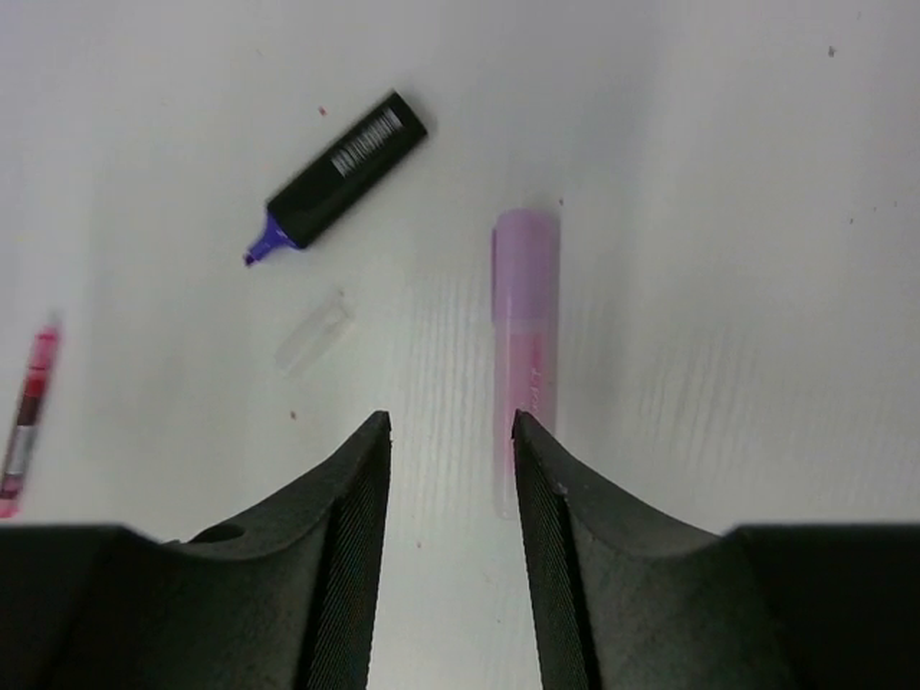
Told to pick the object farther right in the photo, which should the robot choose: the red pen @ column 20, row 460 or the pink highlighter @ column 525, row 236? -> the pink highlighter
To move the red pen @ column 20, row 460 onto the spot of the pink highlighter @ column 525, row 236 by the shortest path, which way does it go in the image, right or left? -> right
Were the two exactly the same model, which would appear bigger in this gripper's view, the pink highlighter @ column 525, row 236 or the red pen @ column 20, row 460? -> the pink highlighter
